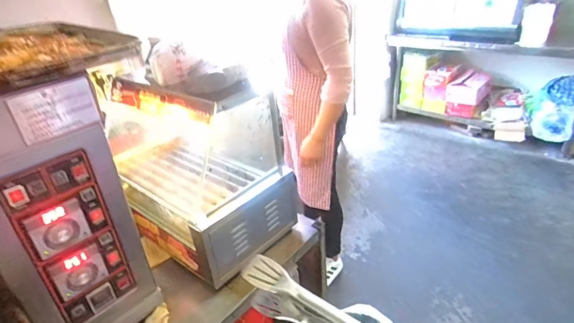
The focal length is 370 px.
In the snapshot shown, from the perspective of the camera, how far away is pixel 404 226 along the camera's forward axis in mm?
2213

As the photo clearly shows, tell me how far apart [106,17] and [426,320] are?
196.3 cm

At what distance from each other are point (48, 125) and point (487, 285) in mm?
1960

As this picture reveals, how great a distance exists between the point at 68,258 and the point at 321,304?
1.751 ft

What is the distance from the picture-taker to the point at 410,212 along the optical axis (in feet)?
7.485

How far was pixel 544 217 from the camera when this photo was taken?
226.9 cm

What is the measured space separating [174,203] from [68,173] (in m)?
0.337

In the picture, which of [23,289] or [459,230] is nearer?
[23,289]

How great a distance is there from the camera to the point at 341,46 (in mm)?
1136

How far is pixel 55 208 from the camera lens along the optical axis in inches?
26.57

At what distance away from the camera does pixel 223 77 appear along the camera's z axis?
866 mm

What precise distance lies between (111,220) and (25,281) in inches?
6.94

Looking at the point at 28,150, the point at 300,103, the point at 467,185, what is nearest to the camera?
the point at 28,150

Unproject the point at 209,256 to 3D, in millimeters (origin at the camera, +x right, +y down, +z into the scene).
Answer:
(-193, 236, 914)

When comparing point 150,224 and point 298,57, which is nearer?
point 150,224

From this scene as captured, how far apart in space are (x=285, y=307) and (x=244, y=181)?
593 mm

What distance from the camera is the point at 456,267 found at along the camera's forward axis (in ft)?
6.258

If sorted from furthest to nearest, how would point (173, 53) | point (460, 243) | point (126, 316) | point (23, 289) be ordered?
point (460, 243) > point (173, 53) > point (126, 316) > point (23, 289)

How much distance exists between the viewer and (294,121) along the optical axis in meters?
1.487

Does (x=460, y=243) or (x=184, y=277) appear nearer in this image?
(x=184, y=277)

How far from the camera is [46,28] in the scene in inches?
32.25

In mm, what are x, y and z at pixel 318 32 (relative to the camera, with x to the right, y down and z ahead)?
(99, -408, 1163)

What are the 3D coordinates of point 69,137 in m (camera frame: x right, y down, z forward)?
(-0.388, -0.043, 0.654)
